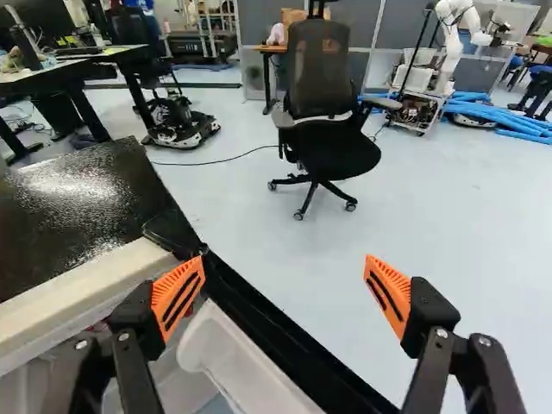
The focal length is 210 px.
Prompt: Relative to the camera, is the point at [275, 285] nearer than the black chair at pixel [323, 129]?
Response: yes

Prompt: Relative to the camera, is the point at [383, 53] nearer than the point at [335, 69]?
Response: no

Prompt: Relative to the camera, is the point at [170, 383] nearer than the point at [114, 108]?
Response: yes

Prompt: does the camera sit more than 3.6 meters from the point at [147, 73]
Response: no

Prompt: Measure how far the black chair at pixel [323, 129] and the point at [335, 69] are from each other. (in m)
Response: They're about 0.32 meters apart.

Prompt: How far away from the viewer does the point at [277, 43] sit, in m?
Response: 2.41 meters.

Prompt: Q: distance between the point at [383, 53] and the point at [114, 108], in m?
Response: Close to 3.86 meters.

